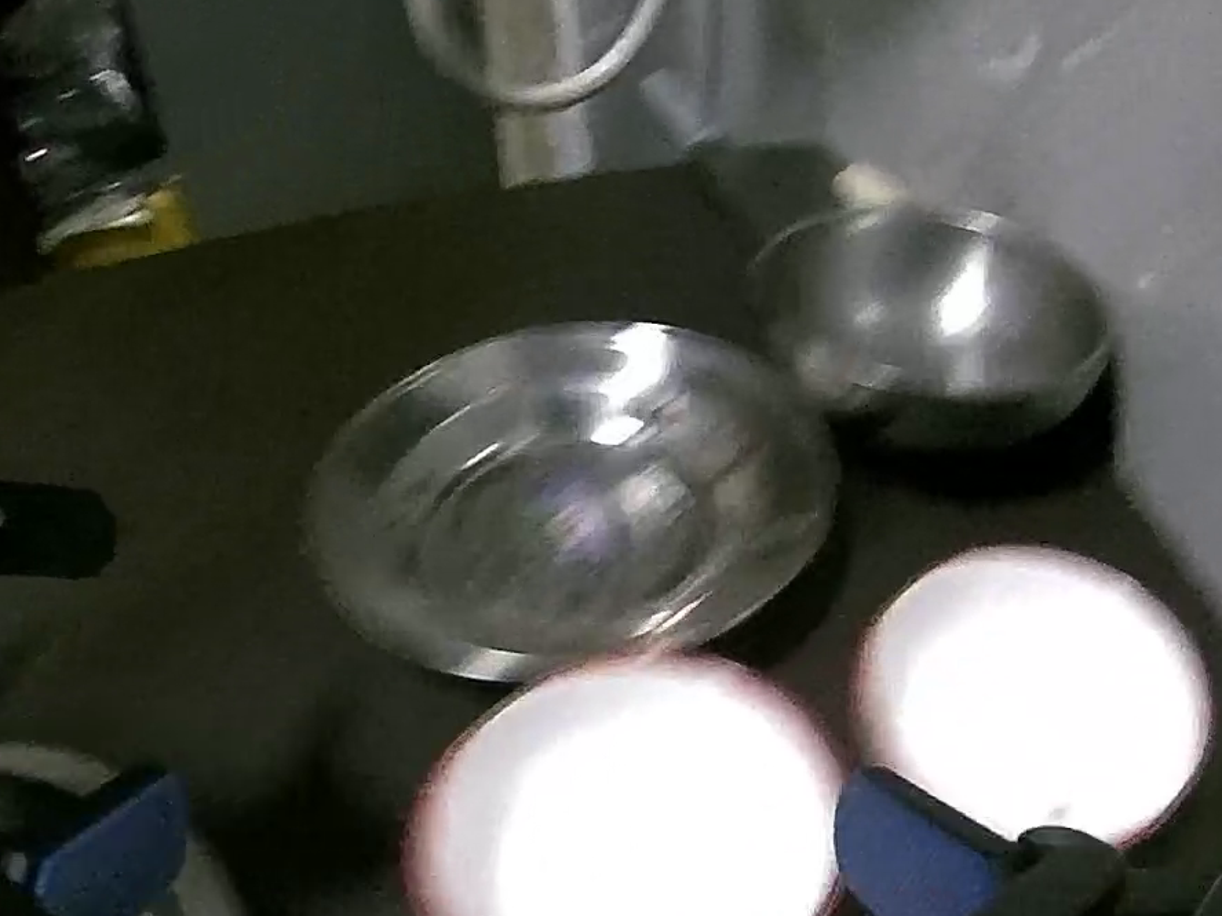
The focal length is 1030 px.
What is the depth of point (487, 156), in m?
1.122
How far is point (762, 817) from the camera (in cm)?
19.9
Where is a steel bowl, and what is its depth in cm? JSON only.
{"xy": [938, 321], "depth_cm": 33.8}
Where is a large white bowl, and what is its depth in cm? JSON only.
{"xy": [627, 847], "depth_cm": 20.1}
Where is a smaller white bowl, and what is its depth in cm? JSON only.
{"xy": [1036, 688], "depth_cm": 21.7}
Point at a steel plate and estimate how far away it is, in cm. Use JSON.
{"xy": [565, 493], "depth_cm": 32.9}
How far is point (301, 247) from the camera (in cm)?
48.9
